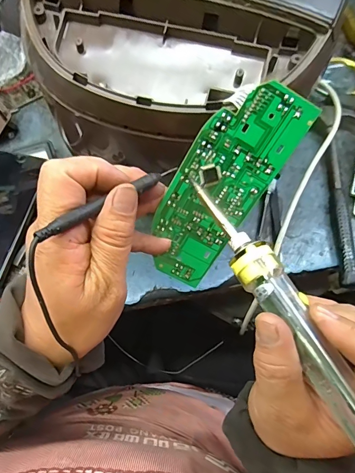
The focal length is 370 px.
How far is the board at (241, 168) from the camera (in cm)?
27.4
